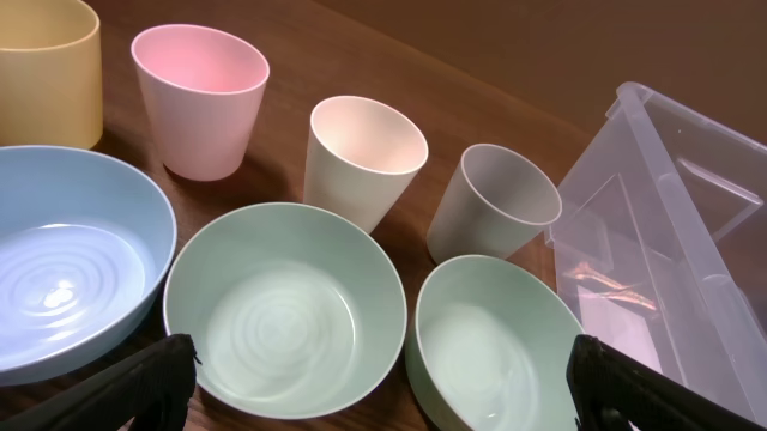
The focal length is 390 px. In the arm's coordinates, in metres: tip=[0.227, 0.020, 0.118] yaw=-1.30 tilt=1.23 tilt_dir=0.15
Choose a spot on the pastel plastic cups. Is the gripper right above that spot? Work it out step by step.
Pastel plastic cups: pixel (197, 97)
Going straight down, the gripper lands: below the image
Offset right in the image ≈ -0.091 m
Offset up in the image ≈ 0.155 m
Image right, in the arm's axes = (cos(yaw), sin(yaw)) = (cos(-1.30), sin(-1.30)) = (0.267, -0.964)
Image up, in the arm's axes = (-sin(yaw), cos(yaw)) = (0.964, 0.267)
Move = offset right × image right + offset up × image up = -0.091 × (0.267, -0.964) + 0.155 × (0.964, 0.267) = (0.125, 0.129) m
New position = tip + move = (0.227, 0.020) + (0.125, 0.129) = (0.352, 0.149) m
Distance to move = √(0.125² + 0.129²) = 0.180 m
Lined up (within 0.02 m)? 0.180 ≥ 0.02, so no
